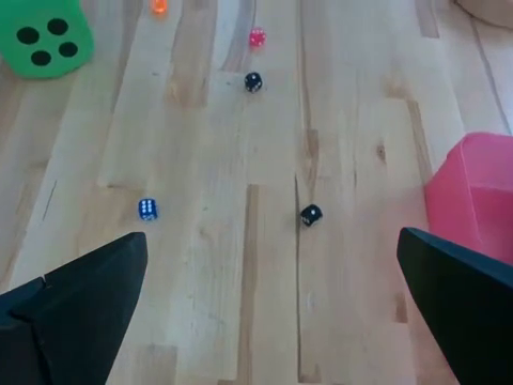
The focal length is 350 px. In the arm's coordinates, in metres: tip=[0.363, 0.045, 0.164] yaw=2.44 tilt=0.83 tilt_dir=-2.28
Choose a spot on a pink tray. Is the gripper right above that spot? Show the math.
Pink tray: at (510, 186)
Spot straight below the gripper: (258, 320)
Error right in the image ≈ 0.234 m
Error up in the image ≈ 0.118 m
Image right, in the arm's axes = (cos(yaw), sin(yaw)) = (cos(2.44), sin(2.44)) = (-0.764, 0.645)
Image up, in the arm's axes = (-sin(yaw), cos(yaw)) = (-0.645, -0.764)
Move = error right × image right + error up × image up = 0.234 × (-0.764, 0.645) + 0.118 × (-0.645, -0.764) = (-0.255, 0.061) m
New position = tip + move = (0.363, 0.045) + (-0.255, 0.061) = (0.108, 0.106) m
Length of the move = √((-0.255)² + 0.061²) = 0.262 m
Lined up (within 0.02 m)? 0.262 ≥ 0.02, so no
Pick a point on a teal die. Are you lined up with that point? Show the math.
Teal die: at (37, 28)
Spot straight below the gripper: (258, 320)
Error right in the image ≈ -0.193 m
Error up in the image ≈ 0.228 m
Image right, in the arm's axes = (cos(yaw), sin(yaw)) = (cos(2.44), sin(2.44)) = (-0.764, 0.645)
Image up, in the arm's axes = (-sin(yaw), cos(yaw)) = (-0.645, -0.764)
Move = error right × image right + error up × image up = -0.193 × (-0.764, 0.645) + 0.228 × (-0.645, -0.764) = (0.000, -0.299) m
New position = tip + move = (0.363, 0.045) + (0.000, -0.299) = (0.363, -0.254) m
Length of the move = √(0.000² + (-0.299)²) = 0.299 m
Lined up (within 0.02 m)? 0.299 ≥ 0.02, so no
